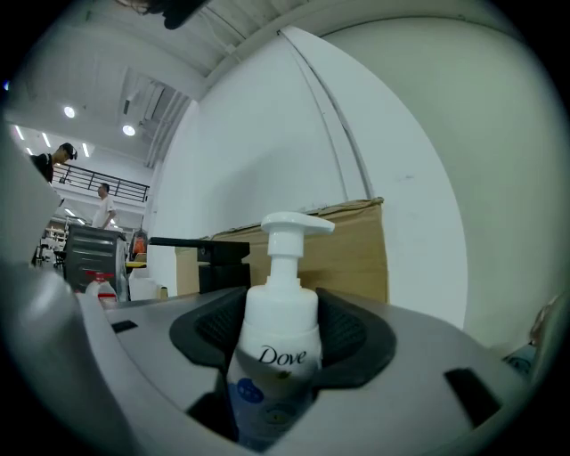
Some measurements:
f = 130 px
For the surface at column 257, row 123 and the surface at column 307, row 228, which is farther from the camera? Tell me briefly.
the surface at column 257, row 123
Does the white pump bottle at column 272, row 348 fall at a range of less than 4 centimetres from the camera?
No.
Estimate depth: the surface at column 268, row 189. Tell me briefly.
About 24.8 centimetres.
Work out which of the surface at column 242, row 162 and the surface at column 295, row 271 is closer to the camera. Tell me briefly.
That would be the surface at column 295, row 271.
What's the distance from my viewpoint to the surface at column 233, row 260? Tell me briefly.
I'd say 13.3 centimetres.
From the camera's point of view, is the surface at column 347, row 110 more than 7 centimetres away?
Yes.
